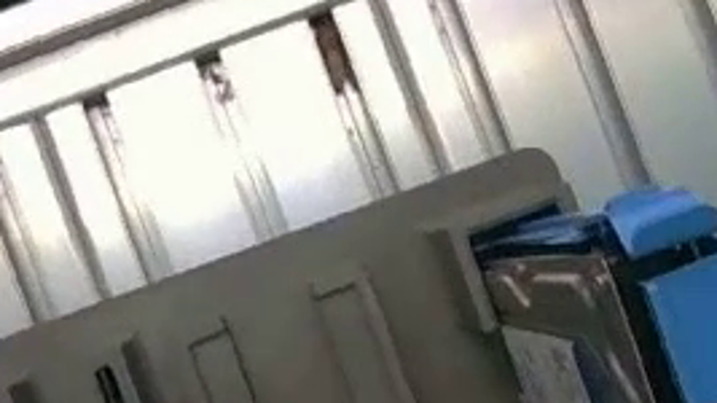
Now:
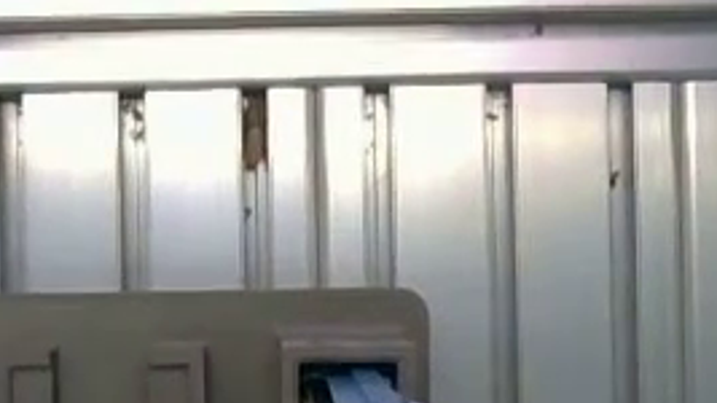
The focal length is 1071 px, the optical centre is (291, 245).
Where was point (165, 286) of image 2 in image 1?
[301, 223]
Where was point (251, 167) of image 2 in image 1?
[339, 90]
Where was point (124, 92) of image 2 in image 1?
[200, 59]
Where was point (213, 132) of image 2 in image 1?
[295, 67]
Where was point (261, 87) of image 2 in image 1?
[326, 9]
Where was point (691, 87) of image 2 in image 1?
out of view
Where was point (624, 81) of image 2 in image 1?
out of view
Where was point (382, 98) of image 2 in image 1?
out of view
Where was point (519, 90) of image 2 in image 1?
out of view
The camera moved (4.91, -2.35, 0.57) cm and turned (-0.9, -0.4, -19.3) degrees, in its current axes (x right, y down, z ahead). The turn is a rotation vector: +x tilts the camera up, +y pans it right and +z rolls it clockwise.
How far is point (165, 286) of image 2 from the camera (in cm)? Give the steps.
In image 1: (301, 223)
Lens distortion: small
Corrected for the turn = (301, 223) rotated by (0.9, 0.4, 19.3) degrees = (318, 212)
Parallax in x = 318 - 165 = 153 px
Pixels from centre = 318 - 291 = 27 px
Depth = (focal length * move right - pixels from centre * move ahead) / parallax = (1071 * 4.91 - 27 * 0.57) / 153 = (5258.61 - 15.39) / 153 = 5243.22 / 153 = 34.3 cm
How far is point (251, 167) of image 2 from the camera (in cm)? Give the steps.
In image 1: (339, 90)
Lens distortion: small
Corrected for the turn = (339, 90) rotated by (0.9, 0.4, 19.3) degrees = (398, 99)
Parallax in x = 398 - 251 = 147 px
Pixels from centre = 398 - 291 = 107 px
Depth = (focal length * move right - pixels from centre * move ahead) / parallax = (1071 * 4.91 - 107 * 0.57) / 147 = (5258.61 - 60.99) / 147 = 5197.62 / 147 = 35.4 cm
